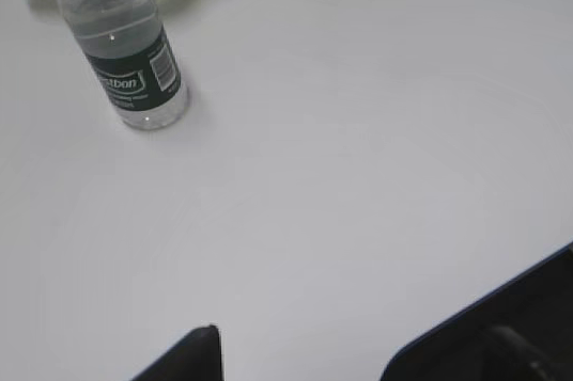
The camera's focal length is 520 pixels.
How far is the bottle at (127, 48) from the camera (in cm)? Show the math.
Real size ~ 5.4 cm
Edges: (91, 64), (164, 33)
Apparent size = sqrt((164 - 91)**2 + (64 - 33)**2) = 79 px
Depth = focal length * real size / apparent size = 520 * 5.4 / 79 = 35.5 cm
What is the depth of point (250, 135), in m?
0.423
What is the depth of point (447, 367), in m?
1.085
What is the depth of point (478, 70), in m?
0.457
